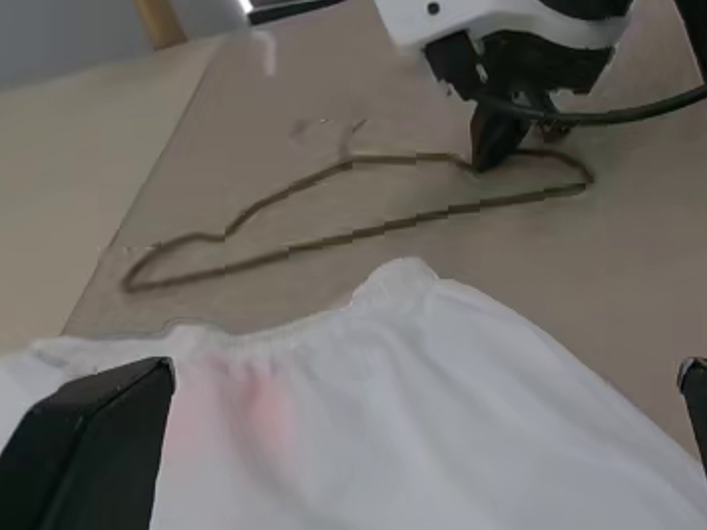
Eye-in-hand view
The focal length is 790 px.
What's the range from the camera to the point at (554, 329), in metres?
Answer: 0.341
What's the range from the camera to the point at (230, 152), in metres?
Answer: 0.594
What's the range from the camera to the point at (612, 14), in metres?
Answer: 0.383
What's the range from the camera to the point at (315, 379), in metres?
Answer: 0.355
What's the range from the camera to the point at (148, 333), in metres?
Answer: 0.440
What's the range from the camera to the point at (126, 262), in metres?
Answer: 0.519
